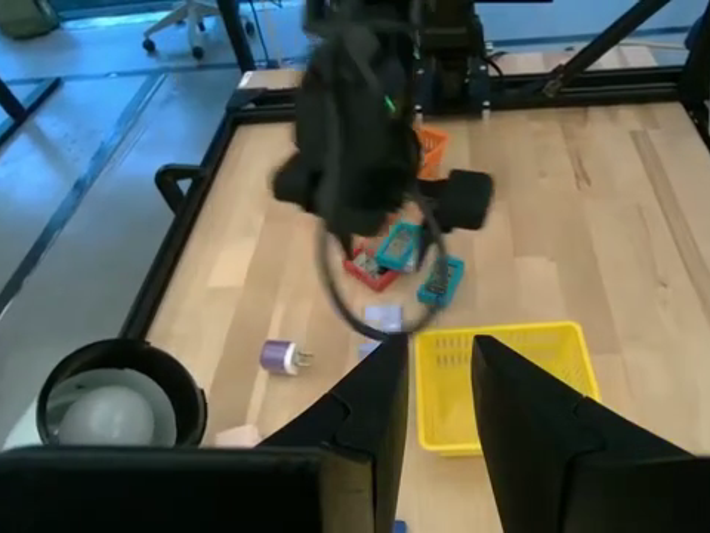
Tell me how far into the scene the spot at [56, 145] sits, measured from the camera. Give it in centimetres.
257.5 centimetres
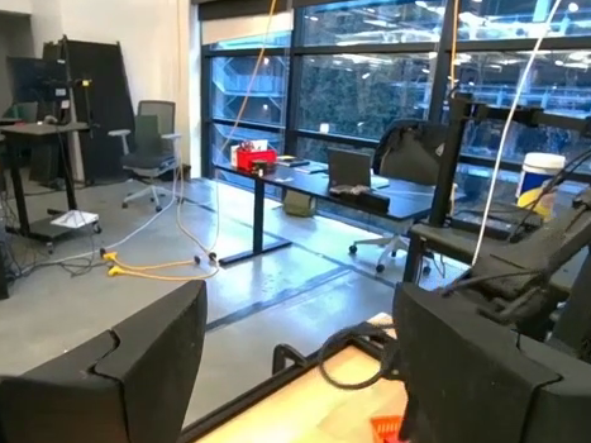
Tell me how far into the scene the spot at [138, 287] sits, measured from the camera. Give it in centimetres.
274.0 centimetres
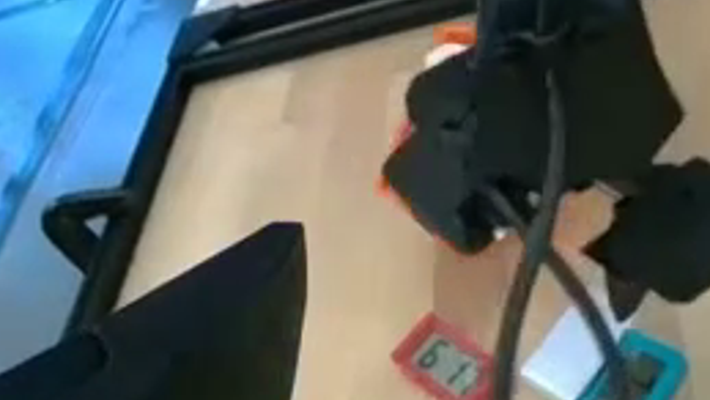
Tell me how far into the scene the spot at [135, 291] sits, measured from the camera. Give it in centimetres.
65.7 centimetres
